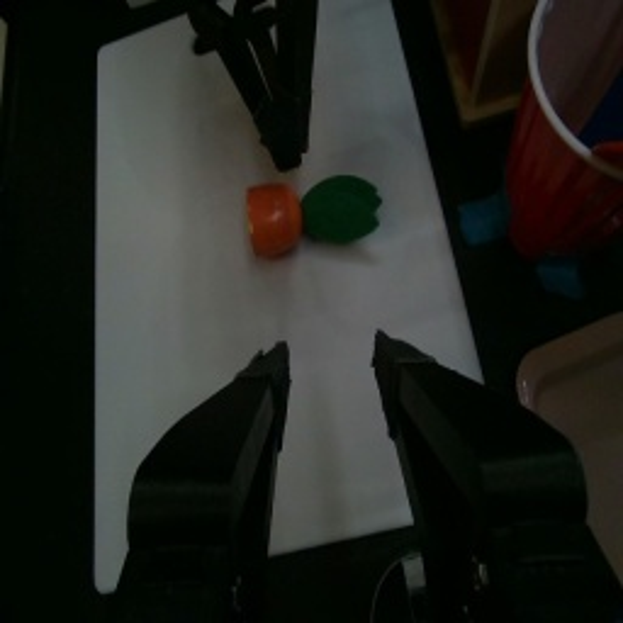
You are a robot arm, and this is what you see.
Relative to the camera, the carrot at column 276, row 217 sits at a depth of 263 millimetres.
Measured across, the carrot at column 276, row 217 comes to 35 millimetres.
